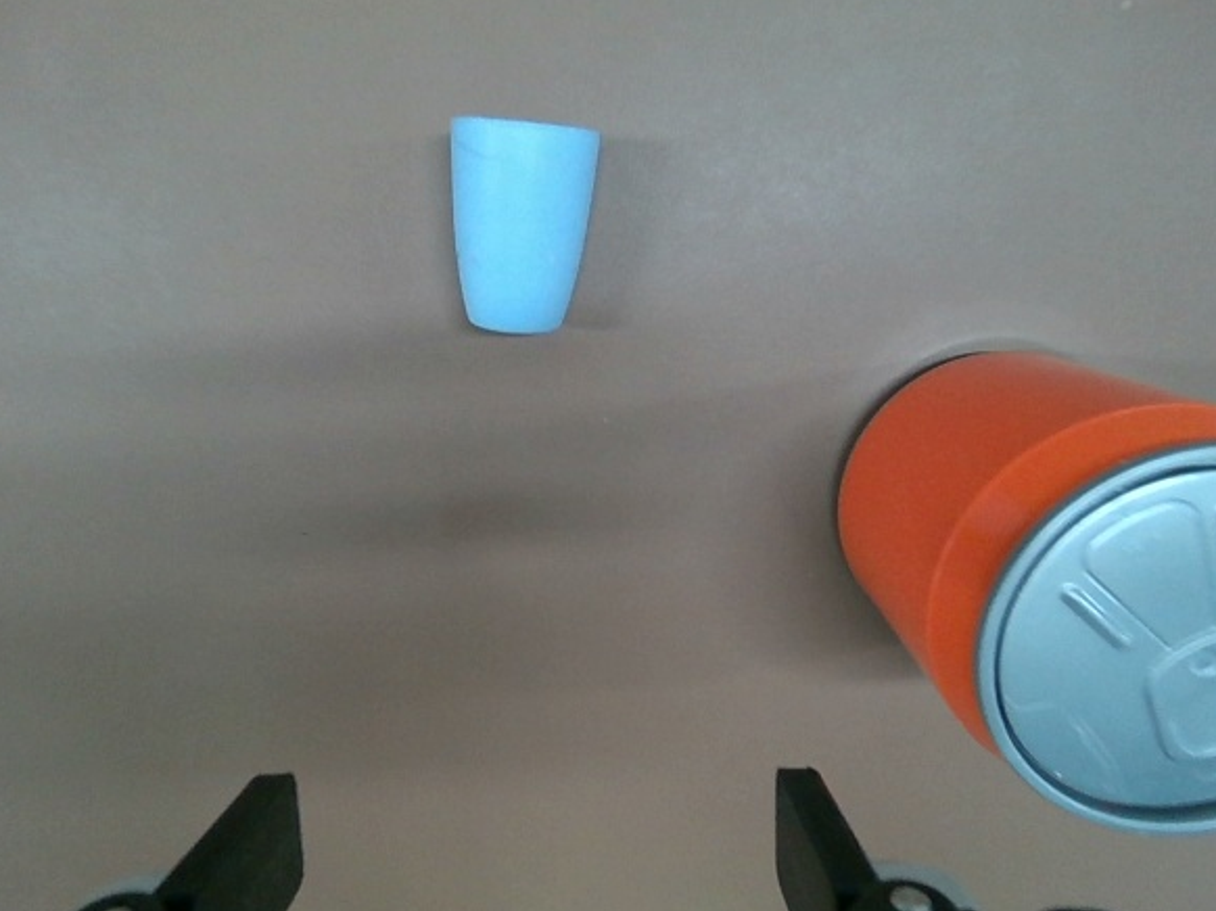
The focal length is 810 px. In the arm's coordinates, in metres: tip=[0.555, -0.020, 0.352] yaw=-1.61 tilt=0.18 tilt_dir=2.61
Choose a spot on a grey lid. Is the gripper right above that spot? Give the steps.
Grey lid: at (1141, 652)
Spot straight below the gripper: (616, 430)
Error right in the image ≈ 0.211 m
Error up in the image ≈ -0.046 m
Image right, in the arm's axes = (cos(yaw), sin(yaw)) = (cos(-1.61), sin(-1.61)) = (-0.039, -0.999)
Image up, in the arm's axes = (-sin(yaw), cos(yaw)) = (0.999, -0.039)
Move = error right × image right + error up × image up = 0.211 × (-0.039, -0.999) + (-0.046) × (0.999, -0.039) = (-0.054, -0.209) m
Goal = tip + move = (0.555, -0.020) + (-0.054, -0.209) = (0.501, -0.229) m
Distance to move = √((-0.054)² + (-0.209)²) = 0.216 m
Lined up (within 0.02 m)? 0.216 ≥ 0.02, so no
